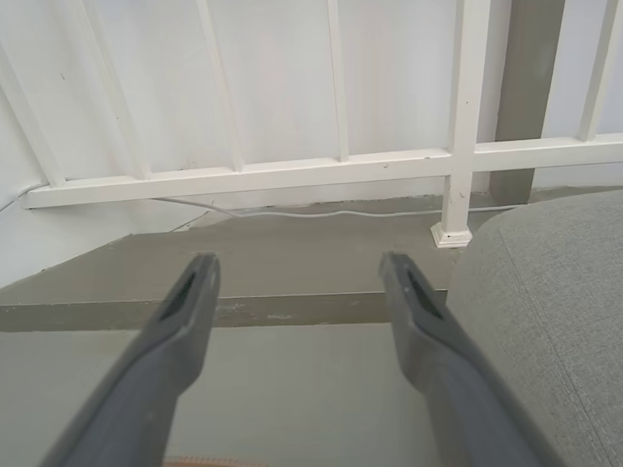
depth check: the surface at column 596, row 58 beyond the surface at column 363, row 59?
1) No
2) Yes
1

please estimate depth for the surface at column 351, row 104
1) 91.9 cm
2) 128.7 cm
3) 65.7 cm
1

How far is the surface at column 548, row 23 from where the picture was taken?
1) 29.8 cm
2) 48.0 cm
3) 77.2 cm
3

The surface at column 598, row 78: more than 100 cm from the lens or not?
1) Yes
2) No
2

